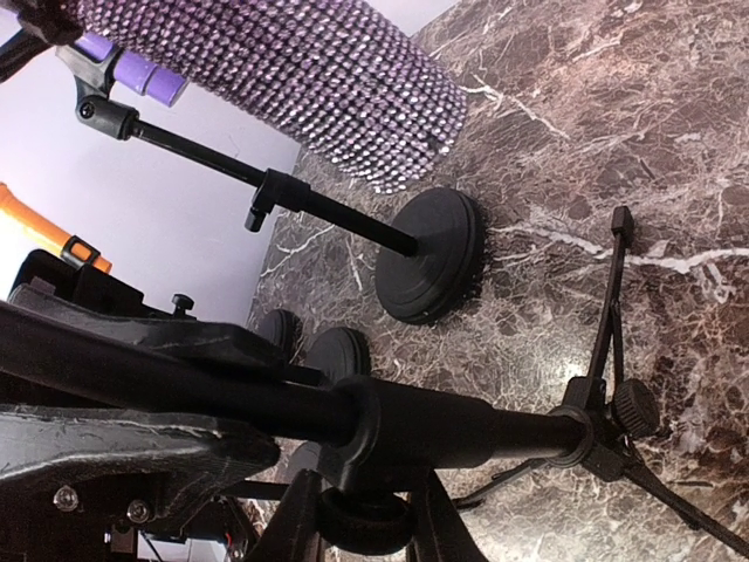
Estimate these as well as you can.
**Question:** Which horizontal direction in the image must a gripper holding the round black knob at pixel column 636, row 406 go to deliver it to the microphone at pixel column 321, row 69, left or right?
**Answer:** Left

**Question:** Viewing this image upside down (turned, not mirrored), which side of the round black knob is the microphone on, right or left?
**Answer:** Right

**Question:** Suppose a leash fixed at the camera lets a toy go as far as the round black knob at most. Could the toy get to the microphone?
**Answer:** Yes

**Question:** Towing the microphone and the round black knob away from the lens together, is the round black knob the trailing one?
**Answer:** No

